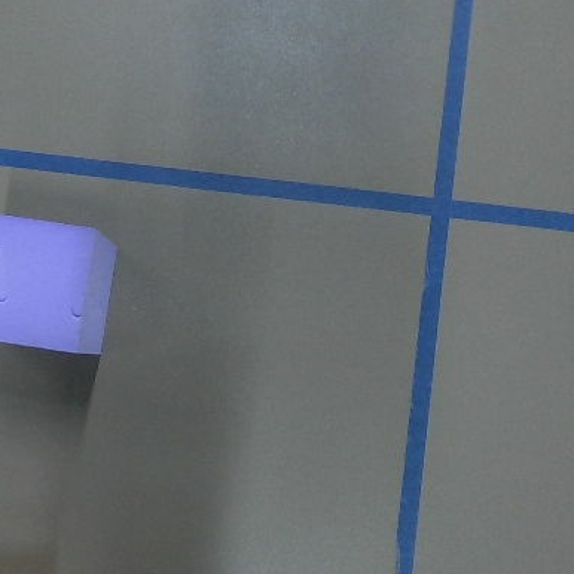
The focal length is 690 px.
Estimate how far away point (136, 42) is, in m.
0.395
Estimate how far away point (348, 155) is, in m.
0.380
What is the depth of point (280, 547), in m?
0.362
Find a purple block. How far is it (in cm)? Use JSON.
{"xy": [36, 275], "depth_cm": 32.3}
